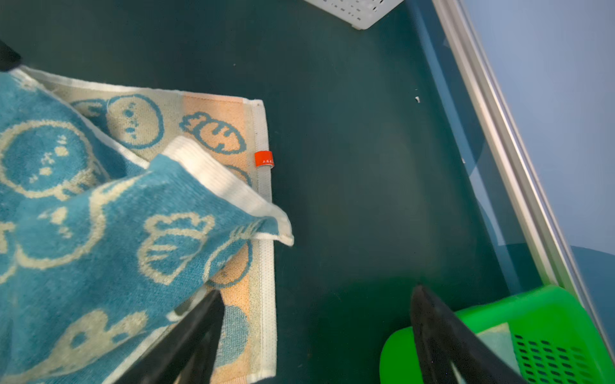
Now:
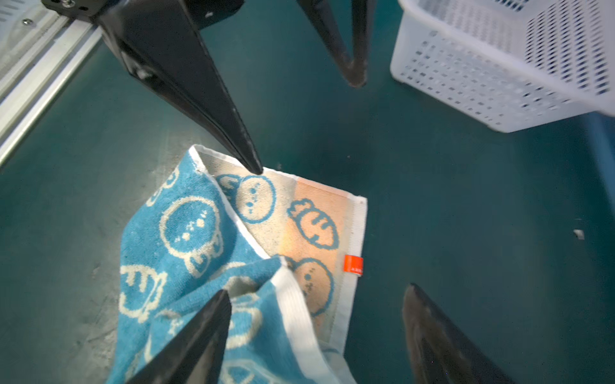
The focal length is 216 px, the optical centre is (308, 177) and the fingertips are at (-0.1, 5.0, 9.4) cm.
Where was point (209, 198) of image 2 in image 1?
[62, 120]
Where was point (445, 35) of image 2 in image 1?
out of view
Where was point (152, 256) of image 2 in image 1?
[1, 208]
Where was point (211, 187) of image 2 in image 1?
[60, 106]
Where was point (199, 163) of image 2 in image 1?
[23, 76]
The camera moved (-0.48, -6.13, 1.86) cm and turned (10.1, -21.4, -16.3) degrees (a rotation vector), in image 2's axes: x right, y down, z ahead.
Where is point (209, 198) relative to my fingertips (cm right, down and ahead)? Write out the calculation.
In image 1: (62, 120)
Lens distortion: small
With the camera's turn undone = (62, 120) rotated by (-10.1, 21.4, 16.3) degrees = (214, 130)
Shift in y = 130 - 198 = -68 px
Pixels from centre = 130 - 177 = -47 px
Depth = (focal length * move down - pixels from centre * move ahead) / shift = (216 * (-6.13) - (-47) * 1.86) / (-68) = (-1324.08 - (-87.42)) / (-68) = -1236.66 / (-68) = 18.2 cm
Right of the camera ≈ -8.4 cm
Down from the camera ≈ 1.6 cm
Offset = (right, down, depth) - fingertips = (-8.4, 1.6, 18.2) - (-0.1, 5.0, 9.4) = (-8.3, -3.4, 8.8) cm
Between the fingers? no
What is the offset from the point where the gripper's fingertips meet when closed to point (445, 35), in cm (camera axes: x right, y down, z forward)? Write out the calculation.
In image 1: out of view, so can't triangulate
Depth ≈ 21.6 cm
Right of the camera ≈ 13.7 cm
Down from the camera ≈ -13.3 cm
Offset = (right, down, depth) - fingertips = (13.7, -13.3, 21.6) - (-0.1, 5.0, 9.4) = (13.8, -18.3, 12.2) cm
Between the fingers? no
